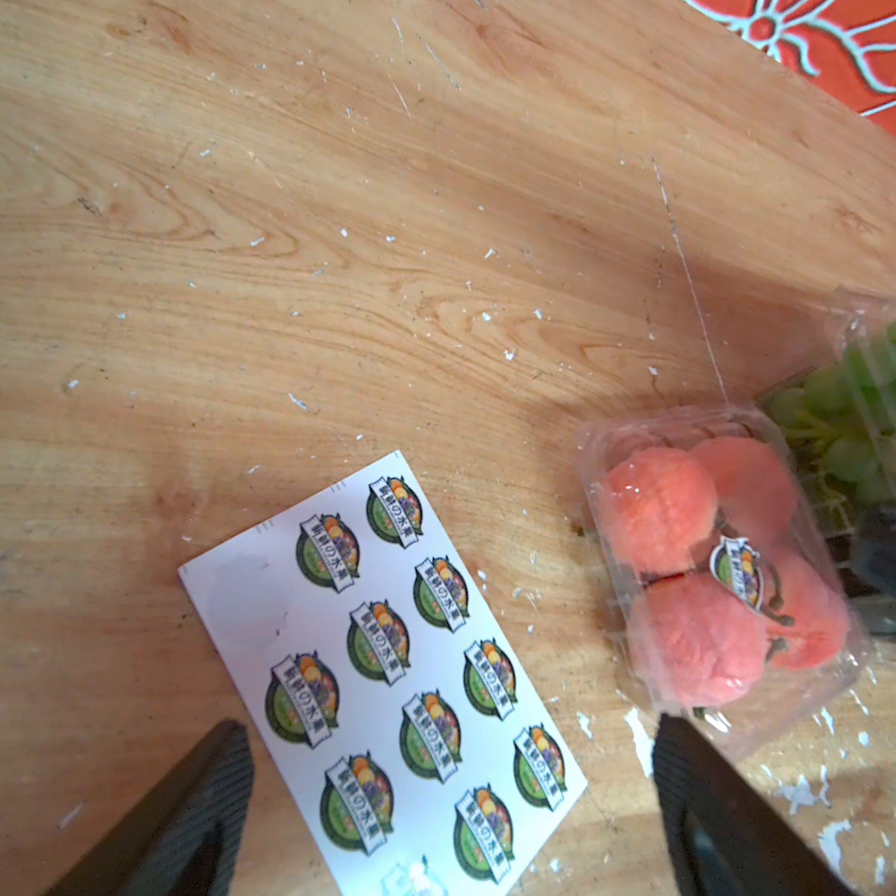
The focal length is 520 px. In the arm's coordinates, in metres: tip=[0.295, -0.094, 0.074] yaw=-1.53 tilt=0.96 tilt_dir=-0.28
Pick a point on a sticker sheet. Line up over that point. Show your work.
Sticker sheet: at (424, 761)
Where the gripper would land: (360, 729)
Gap right in the image ≈ 0.020 m
Gap up in the image ≈ -0.008 m
Image right, in the arm's axes = (cos(yaw), sin(yaw)) = (cos(-1.53), sin(-1.53)) = (0.041, -0.999)
Image up, in the arm's axes = (-sin(yaw), cos(yaw)) = (0.999, 0.041)
Move = gap right × image right + gap up × image up = 0.020 × (0.041, -0.999) + (-0.008) × (0.999, 0.041) = (-0.007, -0.020) m
Goal = tip + move = (0.295, -0.094) + (-0.007, -0.020) = (0.288, -0.114) m
Length of the move = √((-0.007)² + (-0.020)²) = 0.021 m
Lined up before the move (within 0.02 m)? 0.021 ≥ 0.02, so no
